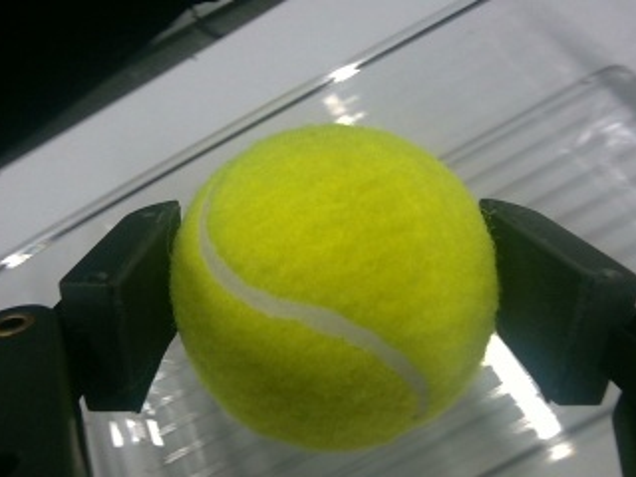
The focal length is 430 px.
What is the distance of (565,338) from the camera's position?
76mm

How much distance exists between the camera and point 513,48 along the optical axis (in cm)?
19.6

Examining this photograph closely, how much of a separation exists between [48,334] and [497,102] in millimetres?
187

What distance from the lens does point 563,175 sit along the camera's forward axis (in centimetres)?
17.1

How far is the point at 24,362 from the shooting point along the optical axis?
0.059m

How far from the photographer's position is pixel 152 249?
0.266ft

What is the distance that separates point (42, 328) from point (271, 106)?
0.554ft

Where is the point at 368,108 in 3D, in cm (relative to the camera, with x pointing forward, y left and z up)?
(20.1, -2.3, 6.0)

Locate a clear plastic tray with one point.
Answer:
[573, 128]

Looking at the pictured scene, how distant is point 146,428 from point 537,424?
0.140m

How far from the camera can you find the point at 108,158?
22.0cm

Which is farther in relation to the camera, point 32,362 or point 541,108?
point 541,108

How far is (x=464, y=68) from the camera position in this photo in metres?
0.198

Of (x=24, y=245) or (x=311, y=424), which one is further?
(x=24, y=245)

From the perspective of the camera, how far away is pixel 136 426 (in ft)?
0.537

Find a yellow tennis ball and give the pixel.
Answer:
[334,289]

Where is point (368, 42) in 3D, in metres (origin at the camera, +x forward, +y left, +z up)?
(0.215, -0.025, 0.097)

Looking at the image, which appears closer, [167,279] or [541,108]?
[167,279]

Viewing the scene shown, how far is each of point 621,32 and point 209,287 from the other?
0.208 meters
